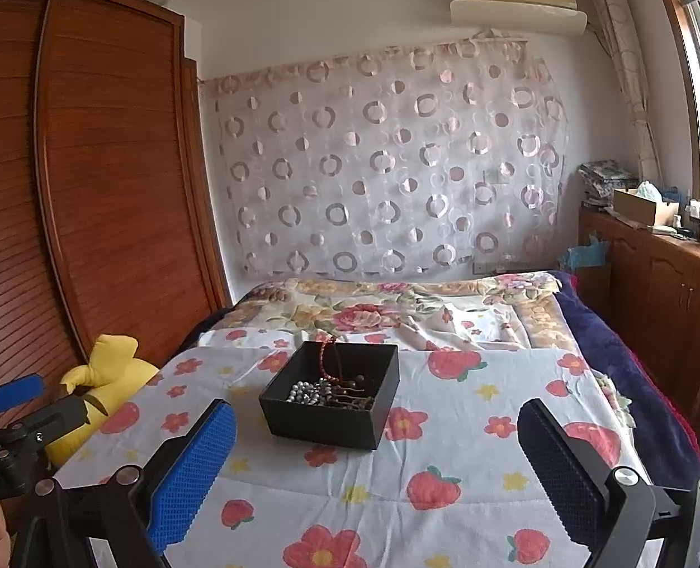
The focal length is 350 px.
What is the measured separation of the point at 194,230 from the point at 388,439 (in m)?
1.291

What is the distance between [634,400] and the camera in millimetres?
594

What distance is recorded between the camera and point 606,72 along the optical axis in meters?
1.479

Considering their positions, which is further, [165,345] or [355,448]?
[165,345]

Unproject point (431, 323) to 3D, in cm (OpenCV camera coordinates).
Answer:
(27.0, 13.1, 112.2)

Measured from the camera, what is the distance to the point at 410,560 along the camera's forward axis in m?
0.199

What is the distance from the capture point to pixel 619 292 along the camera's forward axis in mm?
1420

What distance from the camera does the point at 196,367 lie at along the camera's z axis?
1.771ft

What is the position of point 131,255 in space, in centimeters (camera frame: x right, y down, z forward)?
(-73.6, -10.7, 99.0)

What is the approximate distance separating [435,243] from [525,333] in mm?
1239

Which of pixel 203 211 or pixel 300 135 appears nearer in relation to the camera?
pixel 203 211

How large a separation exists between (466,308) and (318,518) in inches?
42.57

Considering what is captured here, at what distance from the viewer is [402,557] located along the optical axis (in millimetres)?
204

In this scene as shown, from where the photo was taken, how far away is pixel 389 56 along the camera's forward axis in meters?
1.790

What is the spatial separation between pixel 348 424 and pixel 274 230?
2116 mm

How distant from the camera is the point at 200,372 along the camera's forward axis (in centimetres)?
51.8
